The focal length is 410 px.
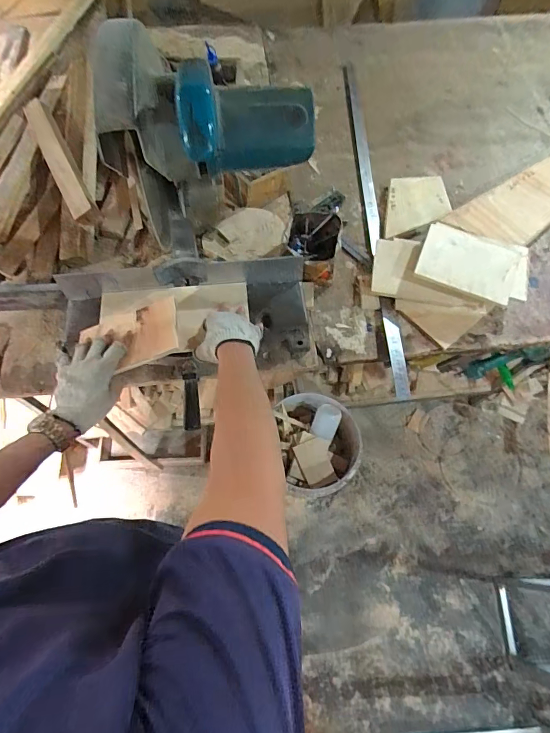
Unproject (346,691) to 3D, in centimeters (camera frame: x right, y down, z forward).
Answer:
(20.0, 91.2, 114.0)

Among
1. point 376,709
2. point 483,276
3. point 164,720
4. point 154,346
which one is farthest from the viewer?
point 376,709

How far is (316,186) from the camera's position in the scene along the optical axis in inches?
38.87

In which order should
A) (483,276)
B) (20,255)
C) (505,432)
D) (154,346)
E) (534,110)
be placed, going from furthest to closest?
(505,432), (534,110), (20,255), (483,276), (154,346)

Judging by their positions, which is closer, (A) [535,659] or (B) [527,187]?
(B) [527,187]

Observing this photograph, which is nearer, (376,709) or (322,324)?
(322,324)

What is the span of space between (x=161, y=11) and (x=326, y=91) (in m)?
1.52

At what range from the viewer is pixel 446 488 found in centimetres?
137.0

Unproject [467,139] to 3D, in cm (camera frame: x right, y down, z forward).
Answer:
(44.0, -52.0, 94.2)

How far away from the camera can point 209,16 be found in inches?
65.84

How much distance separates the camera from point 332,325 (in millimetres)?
815

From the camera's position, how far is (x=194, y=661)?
0.17 metres

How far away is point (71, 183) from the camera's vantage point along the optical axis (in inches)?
32.67

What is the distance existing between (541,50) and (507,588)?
151.4 cm

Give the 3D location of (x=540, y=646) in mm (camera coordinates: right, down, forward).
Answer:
(758, 799, 1163)

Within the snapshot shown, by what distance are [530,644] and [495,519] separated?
33.9 centimetres

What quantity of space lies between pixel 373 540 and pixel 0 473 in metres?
1.12

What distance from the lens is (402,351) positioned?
2.481 ft

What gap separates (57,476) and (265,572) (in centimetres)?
124.1

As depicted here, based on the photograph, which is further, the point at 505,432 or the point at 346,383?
the point at 505,432

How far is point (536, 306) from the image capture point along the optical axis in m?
0.82

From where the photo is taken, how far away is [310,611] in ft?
3.94

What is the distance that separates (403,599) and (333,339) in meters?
0.92
